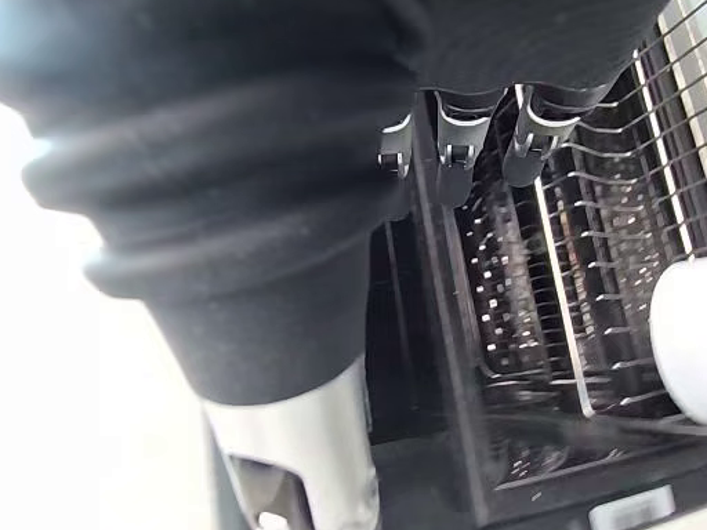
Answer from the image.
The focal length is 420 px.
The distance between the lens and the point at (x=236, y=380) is 6.7 centimeters.
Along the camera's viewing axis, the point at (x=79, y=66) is 4.8 centimeters out.
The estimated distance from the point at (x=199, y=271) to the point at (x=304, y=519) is 5.2 centimeters.
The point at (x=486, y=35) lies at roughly 7.1 centimeters from the camera.
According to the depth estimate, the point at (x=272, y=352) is 6.4 centimeters from the camera.
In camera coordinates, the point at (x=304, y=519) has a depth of 7.7 centimeters.
